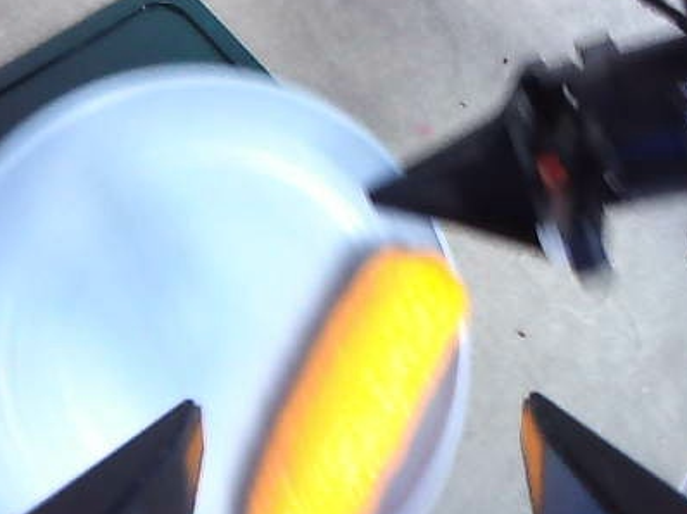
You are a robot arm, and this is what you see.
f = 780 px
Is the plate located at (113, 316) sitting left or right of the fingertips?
Easy: left.
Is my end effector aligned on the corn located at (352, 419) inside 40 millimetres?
No
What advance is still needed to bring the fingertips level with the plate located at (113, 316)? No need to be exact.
That'd be 18 centimetres.
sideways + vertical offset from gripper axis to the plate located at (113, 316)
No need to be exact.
It's 10 centimetres left and 7 centimetres down in the gripper's frame.
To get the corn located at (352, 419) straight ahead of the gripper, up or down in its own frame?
In the gripper frame, pointing straight at the corn located at (352, 419) requires the gripper to move down.
